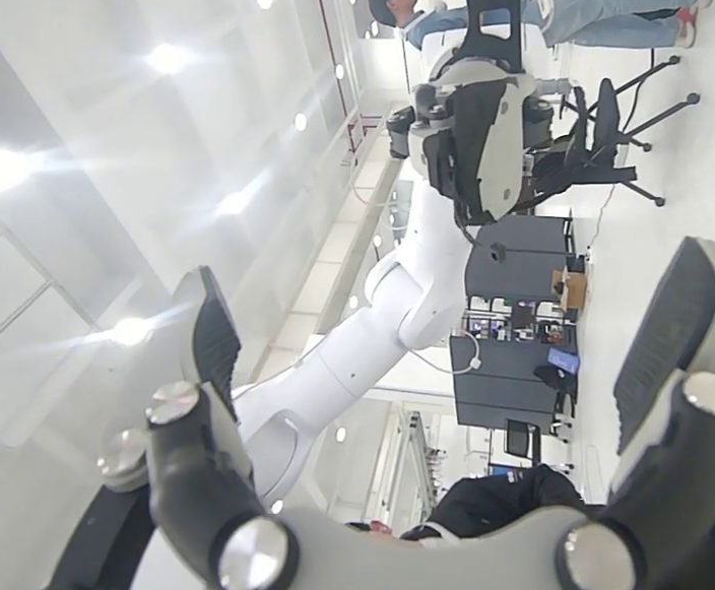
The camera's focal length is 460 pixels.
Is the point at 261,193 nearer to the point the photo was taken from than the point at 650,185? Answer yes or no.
no
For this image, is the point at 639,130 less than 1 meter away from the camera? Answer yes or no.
no
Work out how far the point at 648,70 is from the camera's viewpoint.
2.29 meters
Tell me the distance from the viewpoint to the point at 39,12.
2.83 meters
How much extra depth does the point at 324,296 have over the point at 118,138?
1.99 meters
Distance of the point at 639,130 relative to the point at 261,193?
3.49 meters
